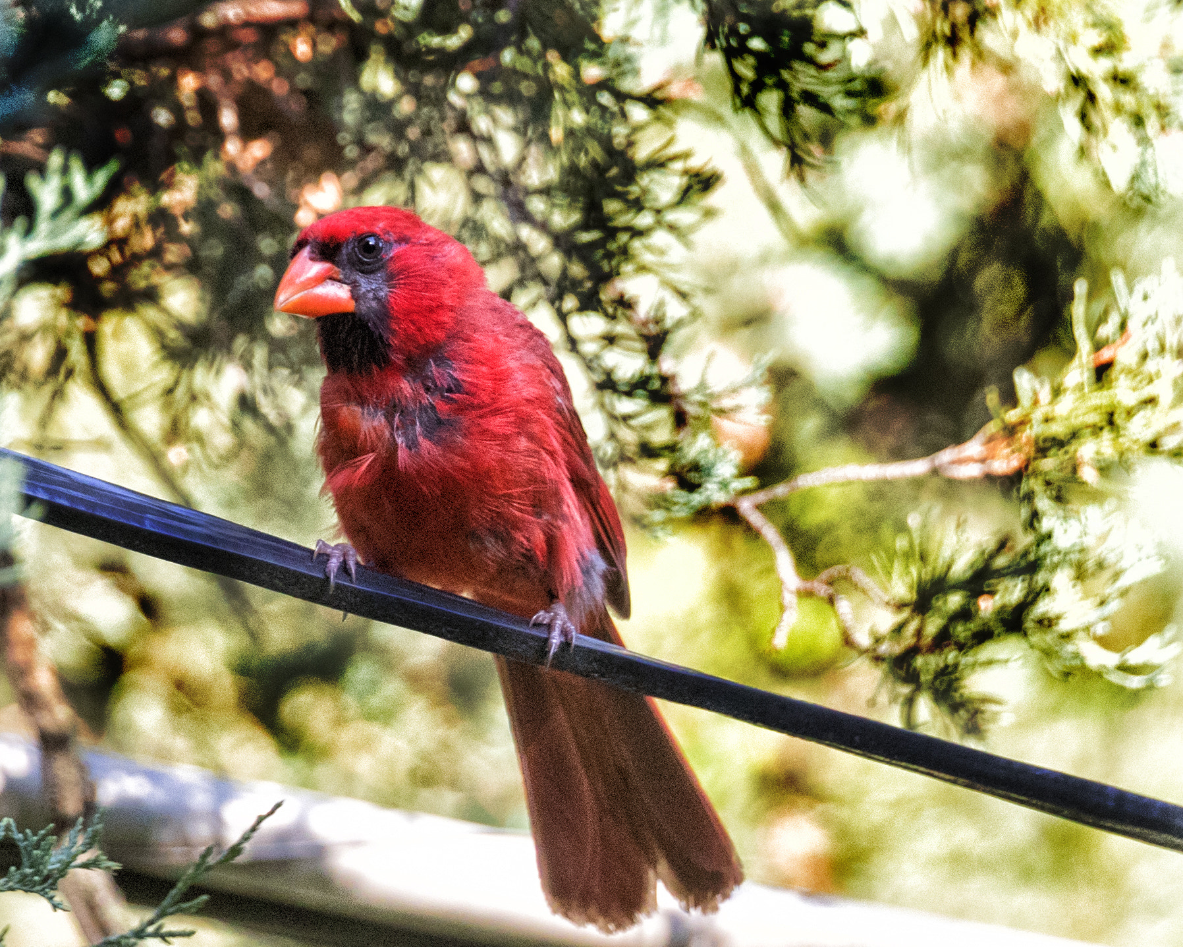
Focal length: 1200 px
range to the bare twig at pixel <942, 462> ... 336mm
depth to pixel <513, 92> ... 328mm
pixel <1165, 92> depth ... 311mm
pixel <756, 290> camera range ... 345mm
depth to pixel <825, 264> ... 343mm
